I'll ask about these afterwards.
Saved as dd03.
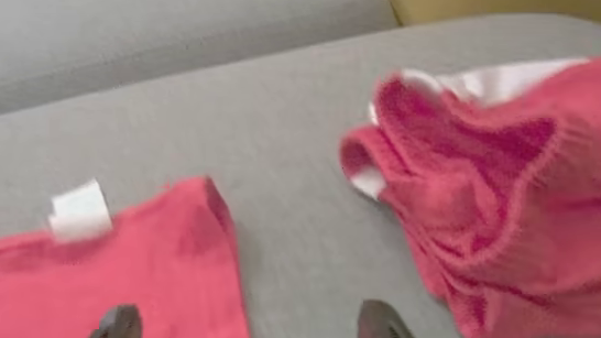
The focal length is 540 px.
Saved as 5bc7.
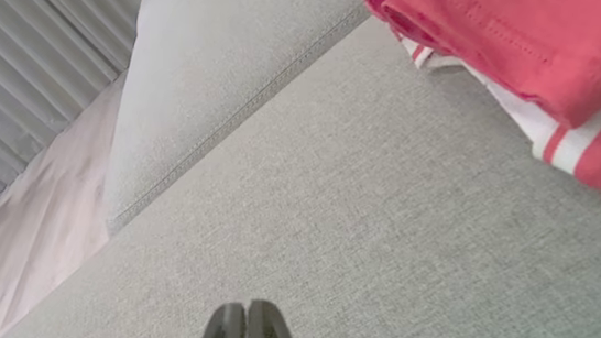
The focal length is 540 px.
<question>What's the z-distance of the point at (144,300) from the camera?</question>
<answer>31.2 centimeters</answer>
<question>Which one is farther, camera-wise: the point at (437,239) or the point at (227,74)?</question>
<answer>The point at (227,74)</answer>
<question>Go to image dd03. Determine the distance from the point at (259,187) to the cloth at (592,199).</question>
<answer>14.0 centimeters</answer>
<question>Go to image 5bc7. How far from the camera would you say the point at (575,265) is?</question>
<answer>17.3 centimeters</answer>
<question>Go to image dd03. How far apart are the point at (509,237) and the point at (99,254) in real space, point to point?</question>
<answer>16.4 centimeters</answer>
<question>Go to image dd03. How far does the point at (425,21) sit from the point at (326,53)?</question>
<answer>22.2 centimeters</answer>
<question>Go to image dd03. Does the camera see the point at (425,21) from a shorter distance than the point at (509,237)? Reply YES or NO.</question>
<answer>NO</answer>
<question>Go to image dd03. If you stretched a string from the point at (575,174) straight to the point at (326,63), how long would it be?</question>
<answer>22.8 centimeters</answer>
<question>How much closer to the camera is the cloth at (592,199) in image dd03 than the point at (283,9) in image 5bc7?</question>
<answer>47.3 centimeters</answer>
